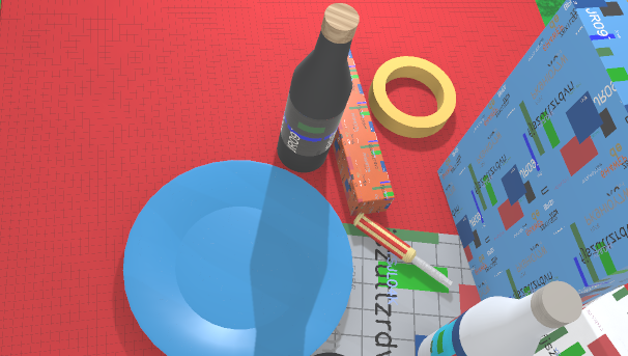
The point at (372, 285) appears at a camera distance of 0.65 meters.
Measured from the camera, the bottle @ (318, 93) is 0.57 meters away.
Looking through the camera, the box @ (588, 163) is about 0.47 meters away.
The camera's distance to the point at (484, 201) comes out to 0.63 meters.
